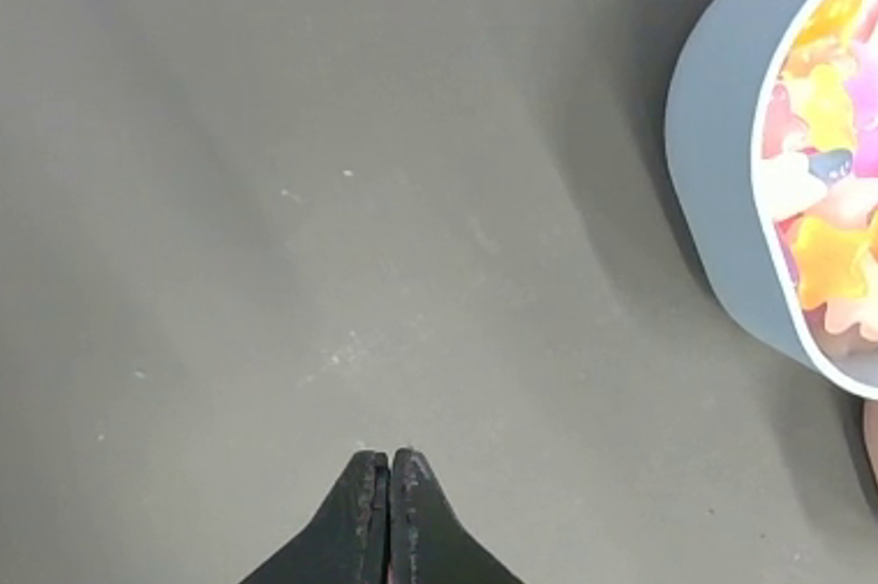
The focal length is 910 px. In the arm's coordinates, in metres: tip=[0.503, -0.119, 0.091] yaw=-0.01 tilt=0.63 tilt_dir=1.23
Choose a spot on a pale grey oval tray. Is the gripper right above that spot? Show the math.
Pale grey oval tray: at (719, 151)
Spot straight below the gripper: (329, 364)
Offset right in the image: about 0.078 m
Offset up in the image: about 0.049 m
Image right, in the arm's axes = (cos(yaw), sin(yaw)) = (cos(-0.01), sin(-0.01)) = (1.000, -0.010)
Image up, in the arm's axes = (-sin(yaw), cos(yaw)) = (0.010, 1.000)
Move = offset right * image right + offset up * image up = 0.078 * (1.000, -0.010) + 0.049 * (0.010, 1.000) = (0.078, 0.048) m
New position = tip + move = (0.503, -0.119) + (0.078, 0.048) = (0.581, -0.071) m
Distance to move = sqrt(0.078^2 + 0.048^2) = 0.092 m
Lined up (within 0.02 m)? 0.092 >= 0.02, so no
